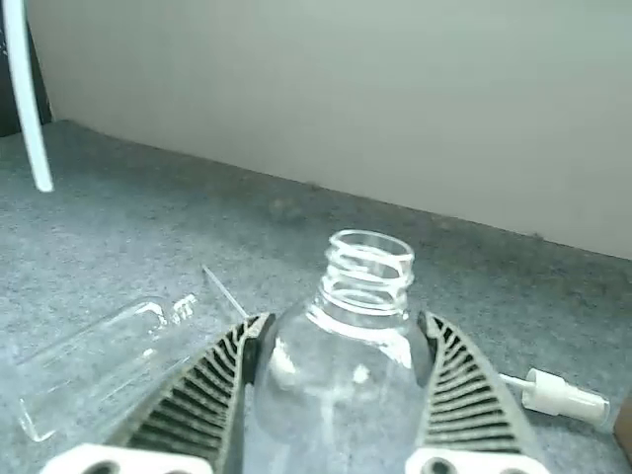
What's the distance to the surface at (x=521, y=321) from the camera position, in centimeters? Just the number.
33.4
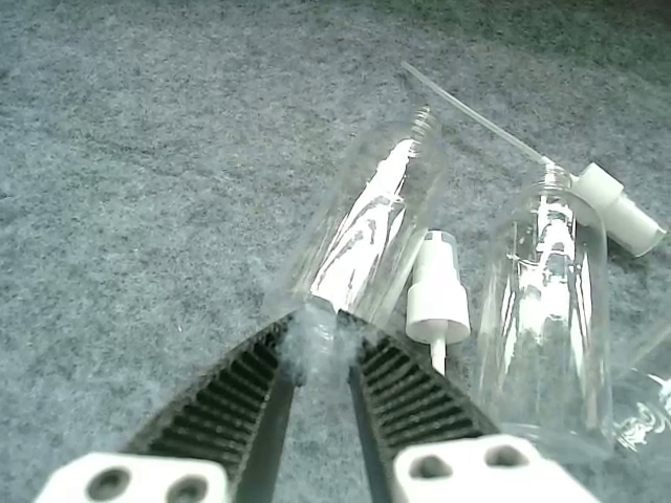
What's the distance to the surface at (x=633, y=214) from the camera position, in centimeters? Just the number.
19.7
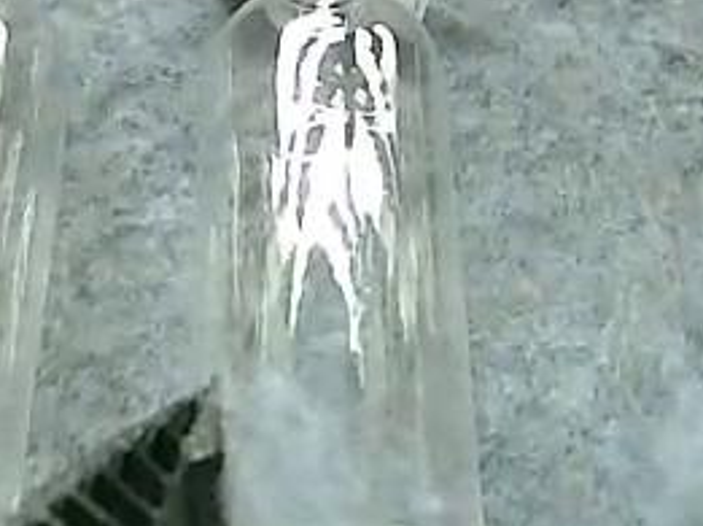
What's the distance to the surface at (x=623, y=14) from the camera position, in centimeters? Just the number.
24.4
